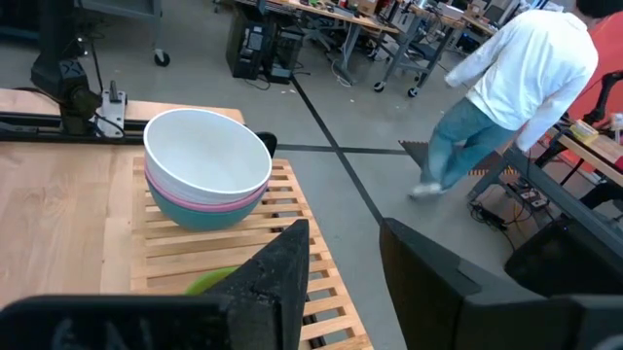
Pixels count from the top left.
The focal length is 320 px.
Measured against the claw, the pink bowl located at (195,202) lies left.
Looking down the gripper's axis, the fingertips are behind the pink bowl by 209 mm.
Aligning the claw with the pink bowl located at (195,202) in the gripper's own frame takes 138 mm to the left and 88 mm down.
